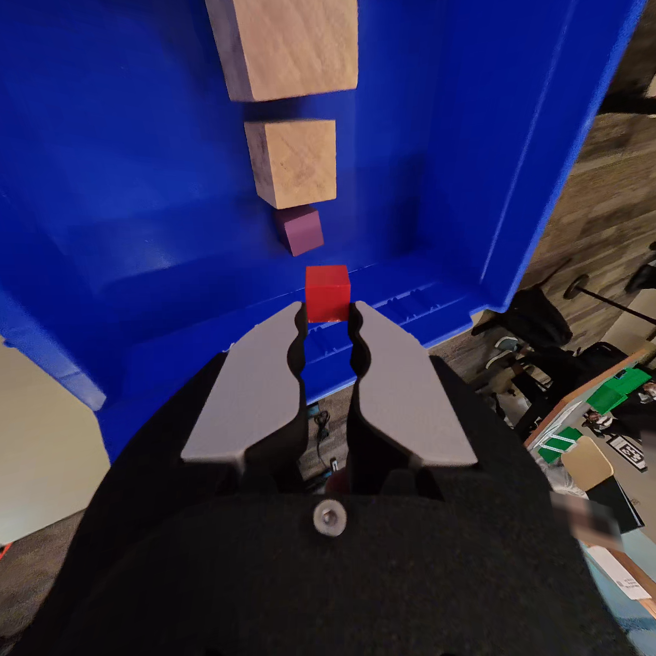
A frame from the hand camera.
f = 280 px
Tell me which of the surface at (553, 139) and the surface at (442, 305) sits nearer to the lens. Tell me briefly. The surface at (553, 139) is closer.
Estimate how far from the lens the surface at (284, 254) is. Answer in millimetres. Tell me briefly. 218 millimeters.
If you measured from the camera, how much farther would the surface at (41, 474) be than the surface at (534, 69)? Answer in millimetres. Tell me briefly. About 93 millimeters.
